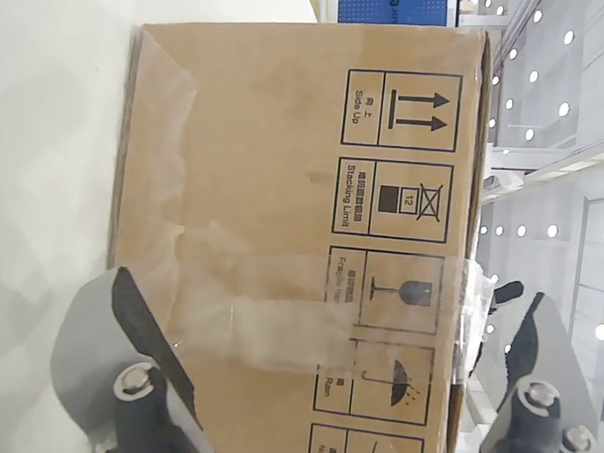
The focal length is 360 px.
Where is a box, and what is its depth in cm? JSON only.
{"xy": [301, 174], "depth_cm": 15.5}
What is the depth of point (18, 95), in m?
0.110
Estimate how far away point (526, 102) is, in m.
5.634
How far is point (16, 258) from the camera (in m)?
0.115
